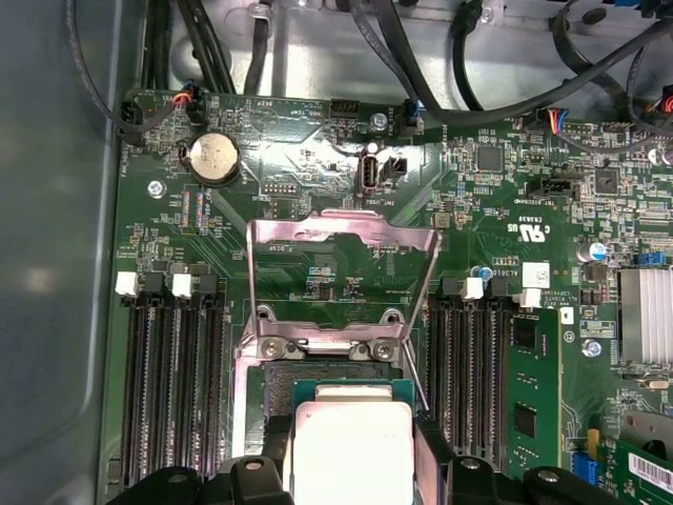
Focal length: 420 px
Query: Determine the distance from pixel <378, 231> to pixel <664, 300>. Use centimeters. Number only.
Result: 12.6
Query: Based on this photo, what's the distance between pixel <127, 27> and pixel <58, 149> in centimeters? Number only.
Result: 8.0
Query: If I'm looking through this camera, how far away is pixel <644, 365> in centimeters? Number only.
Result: 19.1
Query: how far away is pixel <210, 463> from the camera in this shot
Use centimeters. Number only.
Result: 16.7
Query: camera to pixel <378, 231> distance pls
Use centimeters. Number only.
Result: 18.4
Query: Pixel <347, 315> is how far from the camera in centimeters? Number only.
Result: 17.9
